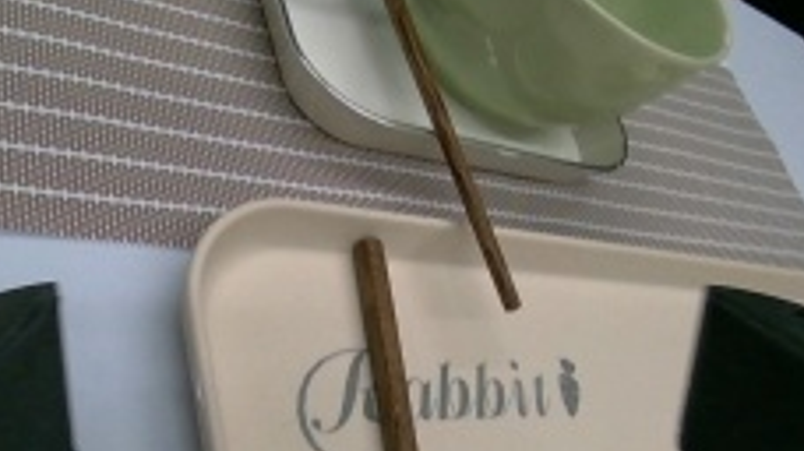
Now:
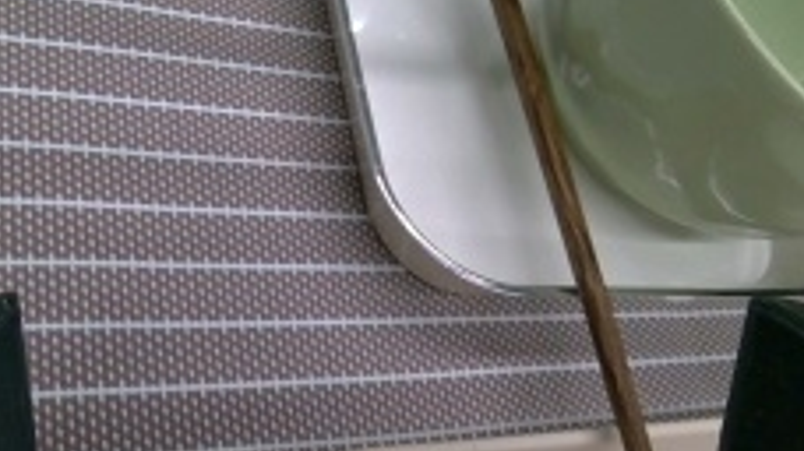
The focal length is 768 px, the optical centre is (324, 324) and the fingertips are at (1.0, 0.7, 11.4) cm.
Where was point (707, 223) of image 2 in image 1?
[525, 112]
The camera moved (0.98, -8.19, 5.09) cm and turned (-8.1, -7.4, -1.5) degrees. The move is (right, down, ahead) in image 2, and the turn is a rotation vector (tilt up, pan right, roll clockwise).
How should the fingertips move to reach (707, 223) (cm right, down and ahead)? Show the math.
Match in image 1: (525, 112)
Lens distortion: small
Corrected for the turn = (525, 112) rotated by (8.1, 7.4, 1.5) degrees = (657, -16)
Parallax in y = -16 - 223 = -239 px
Pixels from centre = -16 - 324 = -340 px
Depth = (focal length * move down - pixels from centre * move ahead) / parallax = (768 * (-8.19) - (-340) * 5.09) / (-239) = (-6289.92 - (-1730.6)) / (-239) = -4559.32 / (-239) = 19.1 cm
Right of the camera = (x - centre x) * depth / focal length = (707 - 324) * 19.1 / 768 = 9.5 cm
Down from the camera = (y - centre y) * depth / focal length = (223 - 324) * 19.1 / 768 = -2.5 cm
Offset = (right, down, depth) - fingertips = (9.5, -2.5, 19.1) - (1.0, 0.7, 11.4) = (8.5, -3.2, 7.7) cm
Would the fingertips close on that exact spot? no
